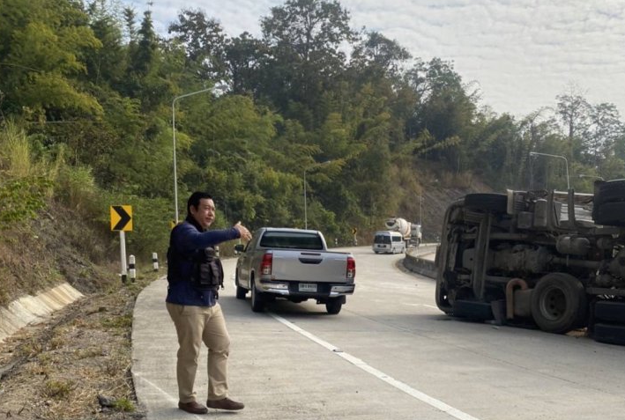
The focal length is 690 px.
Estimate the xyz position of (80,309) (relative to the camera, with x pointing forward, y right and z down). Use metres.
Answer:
(15.40, -5.20, 2.23)

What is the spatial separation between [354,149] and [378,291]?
183 ft

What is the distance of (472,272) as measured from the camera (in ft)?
45.1

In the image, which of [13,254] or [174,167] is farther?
[174,167]

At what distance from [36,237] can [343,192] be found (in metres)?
59.7

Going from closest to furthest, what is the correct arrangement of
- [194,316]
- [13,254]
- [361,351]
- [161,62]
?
[194,316], [361,351], [13,254], [161,62]

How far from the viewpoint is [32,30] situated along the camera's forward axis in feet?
98.8

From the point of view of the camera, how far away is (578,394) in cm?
722

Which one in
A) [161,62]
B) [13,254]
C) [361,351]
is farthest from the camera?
[161,62]

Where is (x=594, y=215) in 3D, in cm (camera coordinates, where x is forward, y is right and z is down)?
(1108, 452, 8)

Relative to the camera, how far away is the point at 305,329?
1207cm

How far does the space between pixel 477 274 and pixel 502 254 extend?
0.63 meters

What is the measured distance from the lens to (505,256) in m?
13.3

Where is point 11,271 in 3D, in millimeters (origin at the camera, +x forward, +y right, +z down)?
(14328, -6294, 1288)

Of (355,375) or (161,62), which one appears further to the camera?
(161,62)

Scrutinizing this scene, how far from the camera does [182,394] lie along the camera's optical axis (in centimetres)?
618

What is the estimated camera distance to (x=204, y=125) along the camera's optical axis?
176ft

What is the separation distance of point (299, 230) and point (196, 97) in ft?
129

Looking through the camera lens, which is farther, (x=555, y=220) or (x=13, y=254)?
(x=13, y=254)

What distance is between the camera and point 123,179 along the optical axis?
122 ft

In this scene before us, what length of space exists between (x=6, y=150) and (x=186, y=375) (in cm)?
1706

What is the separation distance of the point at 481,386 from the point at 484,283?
620cm

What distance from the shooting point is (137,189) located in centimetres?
3728
